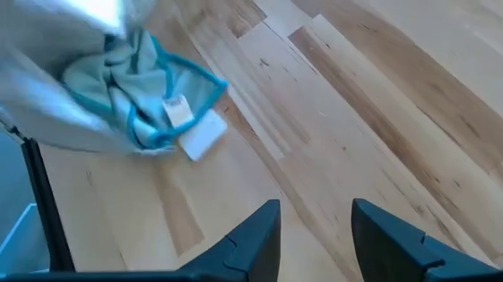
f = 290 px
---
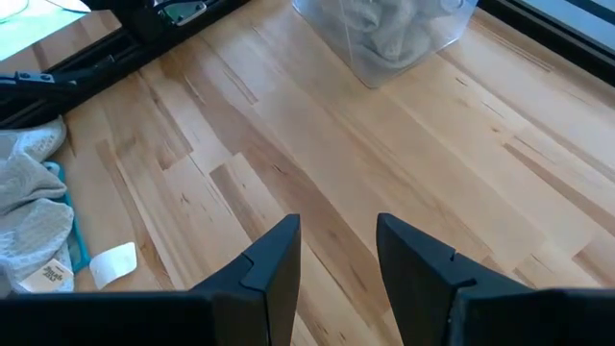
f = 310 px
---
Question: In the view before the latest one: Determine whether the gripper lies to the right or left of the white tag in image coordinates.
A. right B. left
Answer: A. right

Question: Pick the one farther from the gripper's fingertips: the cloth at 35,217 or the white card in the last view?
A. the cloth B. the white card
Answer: A. the cloth

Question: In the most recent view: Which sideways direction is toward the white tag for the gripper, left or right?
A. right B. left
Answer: B. left

